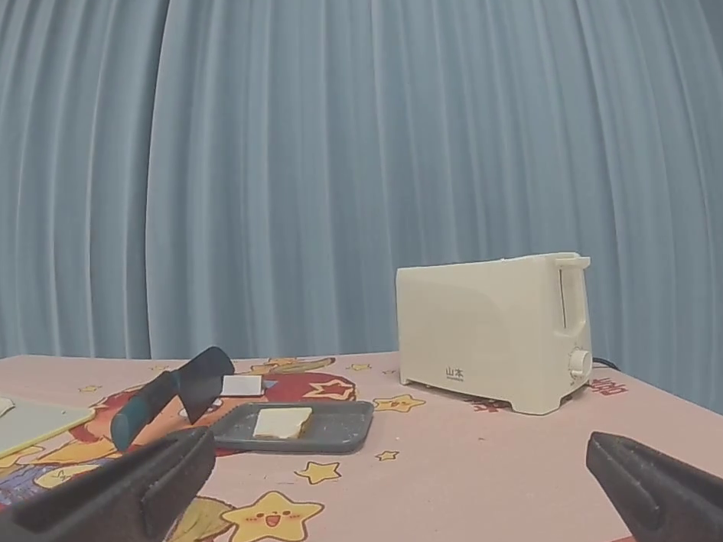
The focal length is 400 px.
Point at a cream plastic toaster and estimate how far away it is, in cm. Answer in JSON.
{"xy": [483, 329], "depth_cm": 41.7}
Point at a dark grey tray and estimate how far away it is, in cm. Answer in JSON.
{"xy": [340, 423], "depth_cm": 37.7}
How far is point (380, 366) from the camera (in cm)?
63.8
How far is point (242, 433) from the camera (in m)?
0.352
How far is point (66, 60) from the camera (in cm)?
125.3
